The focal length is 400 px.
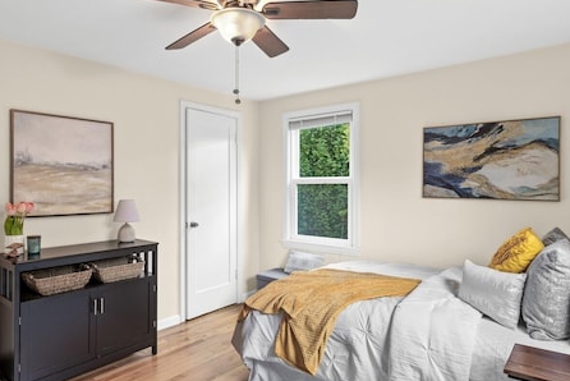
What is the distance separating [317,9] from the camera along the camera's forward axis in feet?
6.00

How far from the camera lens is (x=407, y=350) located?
2.11 meters

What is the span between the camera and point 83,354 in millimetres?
2617

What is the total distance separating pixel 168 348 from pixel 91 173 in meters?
1.59

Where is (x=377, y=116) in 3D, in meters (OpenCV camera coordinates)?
(0.87, -0.71, 3.93)

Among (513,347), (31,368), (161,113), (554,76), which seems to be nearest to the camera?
(513,347)

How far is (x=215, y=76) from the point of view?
362 cm

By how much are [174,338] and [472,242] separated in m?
2.68

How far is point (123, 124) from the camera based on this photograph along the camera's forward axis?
3.36 m

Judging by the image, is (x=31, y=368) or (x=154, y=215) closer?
(x=31, y=368)

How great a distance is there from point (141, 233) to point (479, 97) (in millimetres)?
3100

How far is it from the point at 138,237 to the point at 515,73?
336cm

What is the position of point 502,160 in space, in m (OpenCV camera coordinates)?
(1.68, -0.24, 3.29)

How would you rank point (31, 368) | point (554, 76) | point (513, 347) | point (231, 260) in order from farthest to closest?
point (231, 260), point (554, 76), point (31, 368), point (513, 347)

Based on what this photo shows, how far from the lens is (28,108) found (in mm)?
2744

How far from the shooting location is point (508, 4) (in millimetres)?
2386

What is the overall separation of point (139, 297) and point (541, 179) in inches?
124

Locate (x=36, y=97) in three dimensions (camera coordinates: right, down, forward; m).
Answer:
(-1.84, -0.69, 2.79)

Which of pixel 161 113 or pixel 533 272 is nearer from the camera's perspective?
pixel 533 272

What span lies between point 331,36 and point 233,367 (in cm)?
250

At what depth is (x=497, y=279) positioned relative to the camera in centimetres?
228

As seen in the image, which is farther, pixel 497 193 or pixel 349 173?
pixel 349 173

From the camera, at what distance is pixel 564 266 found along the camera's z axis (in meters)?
2.10
